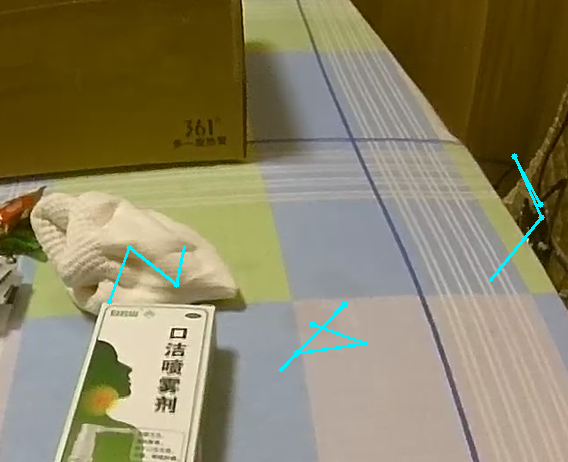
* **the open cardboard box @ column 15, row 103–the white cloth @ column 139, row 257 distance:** 16.9 centimetres
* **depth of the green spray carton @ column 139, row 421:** 25.5 centimetres
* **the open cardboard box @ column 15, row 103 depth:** 41.6 centimetres
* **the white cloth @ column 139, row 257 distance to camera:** 33.1 centimetres
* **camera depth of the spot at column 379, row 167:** 48.5 centimetres
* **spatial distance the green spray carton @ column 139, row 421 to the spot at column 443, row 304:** 19.5 centimetres
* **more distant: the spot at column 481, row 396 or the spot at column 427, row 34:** the spot at column 427, row 34
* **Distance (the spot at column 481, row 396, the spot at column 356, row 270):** 11.0 centimetres
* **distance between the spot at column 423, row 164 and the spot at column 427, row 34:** 55.1 centimetres
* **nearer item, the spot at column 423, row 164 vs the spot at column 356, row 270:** the spot at column 356, row 270
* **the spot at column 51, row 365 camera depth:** 31.9 centimetres
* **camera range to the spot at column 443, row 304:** 37.2 centimetres
